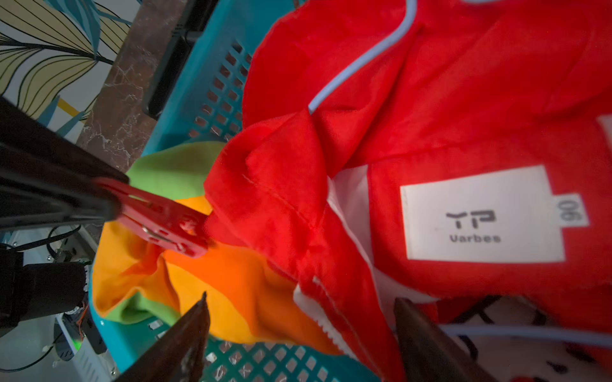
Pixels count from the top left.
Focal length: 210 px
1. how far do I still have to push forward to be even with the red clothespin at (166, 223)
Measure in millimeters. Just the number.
22
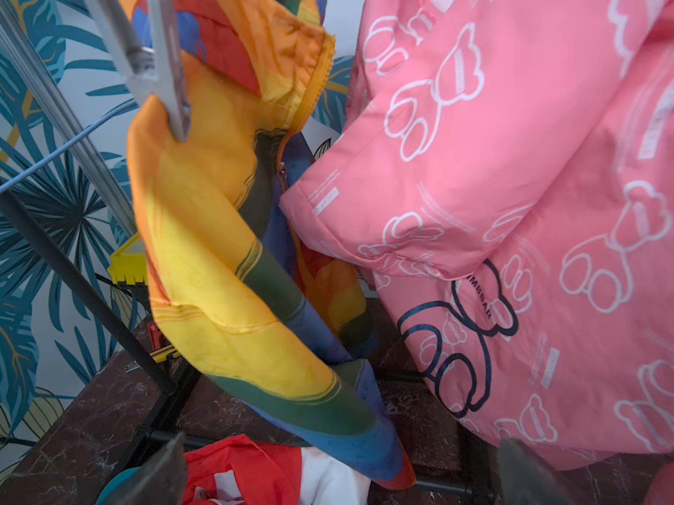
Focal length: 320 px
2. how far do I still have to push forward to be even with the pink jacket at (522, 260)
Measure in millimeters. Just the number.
149
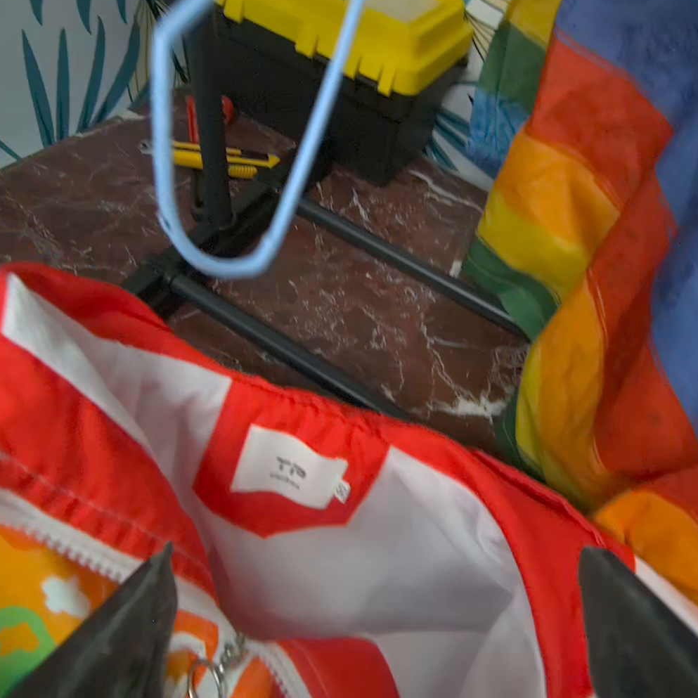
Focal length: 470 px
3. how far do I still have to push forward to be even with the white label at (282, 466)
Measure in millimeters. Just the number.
98
